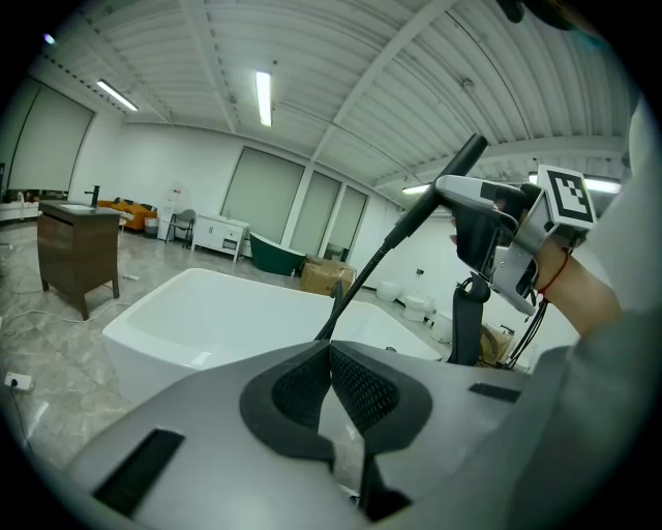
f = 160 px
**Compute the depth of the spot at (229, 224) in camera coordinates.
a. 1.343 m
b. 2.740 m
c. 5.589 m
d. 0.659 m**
b. 2.740 m

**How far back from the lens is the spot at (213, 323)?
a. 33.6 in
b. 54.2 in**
a. 33.6 in

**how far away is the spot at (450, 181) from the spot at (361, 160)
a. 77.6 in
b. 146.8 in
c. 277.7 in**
b. 146.8 in

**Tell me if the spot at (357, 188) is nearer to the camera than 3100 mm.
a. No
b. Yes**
a. No

